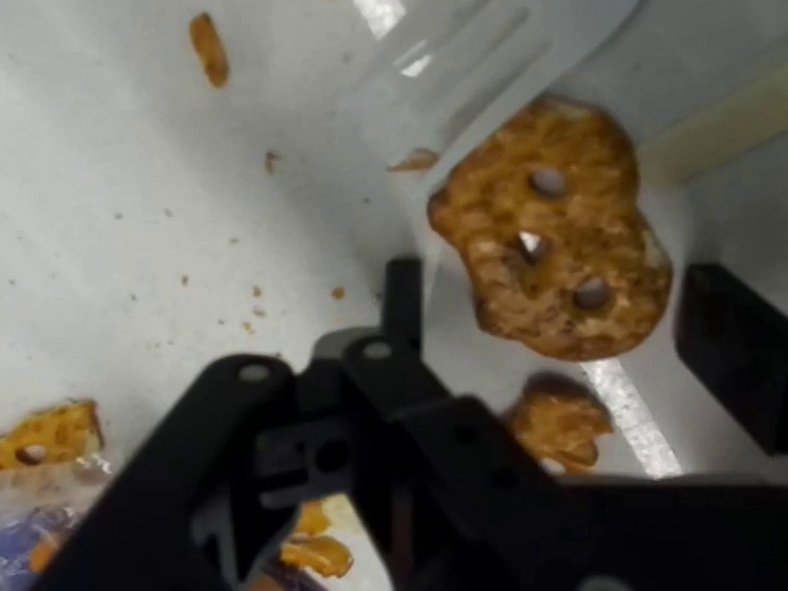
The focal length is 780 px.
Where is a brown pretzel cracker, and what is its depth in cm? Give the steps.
Position in the image: (568, 282)
Opposite edges: (470, 277), (635, 199)
Apparent size = √((635 − 470)² + (277 − 199)²) = 183 px
True size ≈ 3.7 cm
Depth = focal length × true size / apparent size = 780 × 3.7 / 183 = 15.8 cm
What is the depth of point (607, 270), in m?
0.159
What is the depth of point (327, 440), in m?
0.116
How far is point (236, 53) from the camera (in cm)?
15.0
